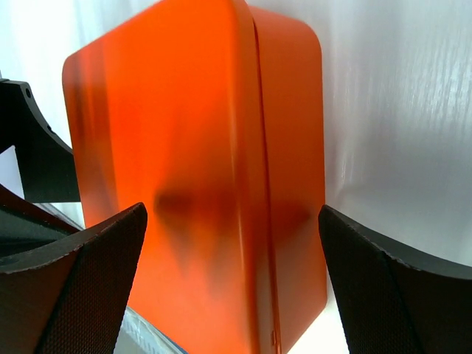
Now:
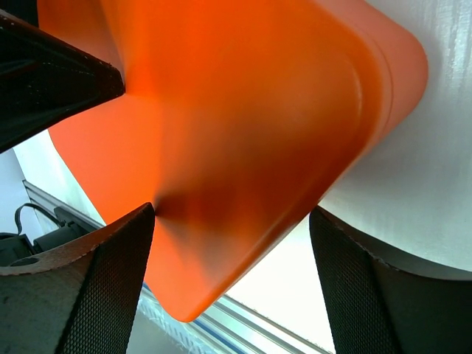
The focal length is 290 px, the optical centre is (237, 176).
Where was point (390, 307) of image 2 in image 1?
on the gripper
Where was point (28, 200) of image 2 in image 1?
hidden
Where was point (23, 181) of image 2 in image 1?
hidden
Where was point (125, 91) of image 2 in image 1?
moved
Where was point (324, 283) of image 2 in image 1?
on the gripper
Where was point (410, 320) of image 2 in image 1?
on the gripper
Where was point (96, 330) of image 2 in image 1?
on the gripper
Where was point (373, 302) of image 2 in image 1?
on the gripper
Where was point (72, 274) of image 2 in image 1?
on the gripper
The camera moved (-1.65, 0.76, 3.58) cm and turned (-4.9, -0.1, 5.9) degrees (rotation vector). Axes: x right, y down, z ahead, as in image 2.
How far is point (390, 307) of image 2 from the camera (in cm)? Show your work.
Same point in image 1: it moves with the camera, so can't triangulate
Depth ≈ 7.2 cm
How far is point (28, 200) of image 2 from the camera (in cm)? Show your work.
Same point in image 1: hidden, so can't triangulate
Depth ≈ 68.9 cm
